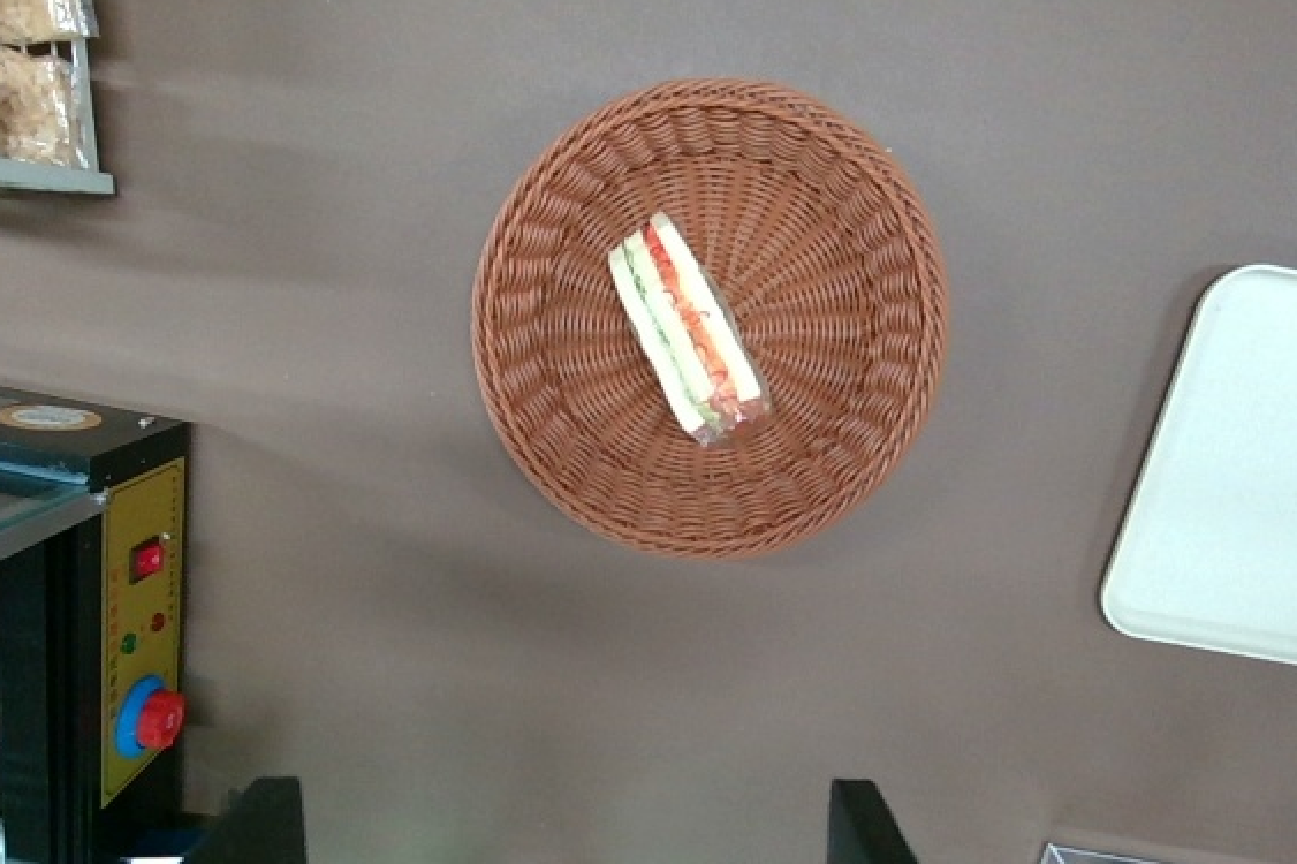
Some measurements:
**Question:** If the robot kept only the right half of the image, would the part of the cream tray at pixel x=1270, y=482 still be visible?
**Answer:** yes

**Question:** Facing the lens head-on, would the cream tray at pixel x=1270, y=482 be off to your right or left?
**Answer:** left

